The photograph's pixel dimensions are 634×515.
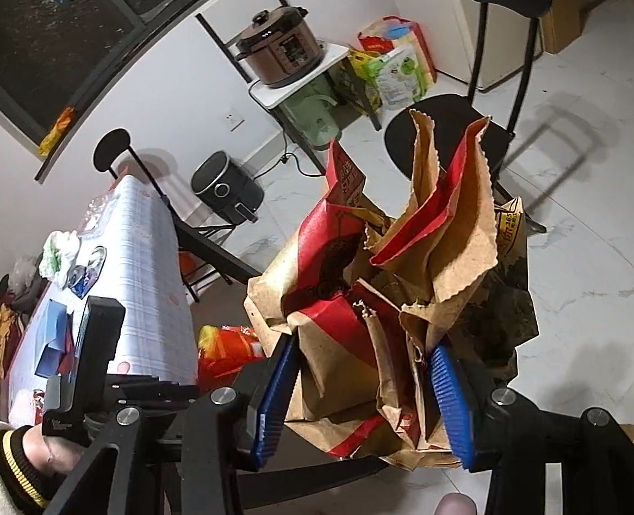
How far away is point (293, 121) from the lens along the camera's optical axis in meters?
1.37

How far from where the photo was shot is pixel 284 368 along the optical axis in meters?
0.09

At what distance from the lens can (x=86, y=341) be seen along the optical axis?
0.19 m

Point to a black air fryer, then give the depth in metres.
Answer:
(225, 192), 1.437 metres

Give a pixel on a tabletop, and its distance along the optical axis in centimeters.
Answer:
[147,266], 54.3 centimeters

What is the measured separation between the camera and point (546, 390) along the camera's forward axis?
66.7 centimetres

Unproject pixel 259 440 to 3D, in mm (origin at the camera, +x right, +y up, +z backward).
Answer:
(-15, -42, -69)

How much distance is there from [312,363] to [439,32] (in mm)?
1527

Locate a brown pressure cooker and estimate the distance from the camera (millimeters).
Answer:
(280, 48), 1002 millimeters

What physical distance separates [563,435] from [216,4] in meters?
1.60

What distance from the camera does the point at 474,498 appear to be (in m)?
0.63

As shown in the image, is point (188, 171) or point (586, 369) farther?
point (188, 171)

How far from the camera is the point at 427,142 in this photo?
0.10m

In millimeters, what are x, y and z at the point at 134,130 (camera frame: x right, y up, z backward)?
(-866, 568, -1310)

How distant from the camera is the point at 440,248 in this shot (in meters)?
0.09

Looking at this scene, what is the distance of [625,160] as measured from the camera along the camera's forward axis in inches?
30.03

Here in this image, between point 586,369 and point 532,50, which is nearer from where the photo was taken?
point 532,50

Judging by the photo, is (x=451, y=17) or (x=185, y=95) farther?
(x=185, y=95)

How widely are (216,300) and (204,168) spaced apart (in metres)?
0.62

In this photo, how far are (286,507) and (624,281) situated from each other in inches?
49.17
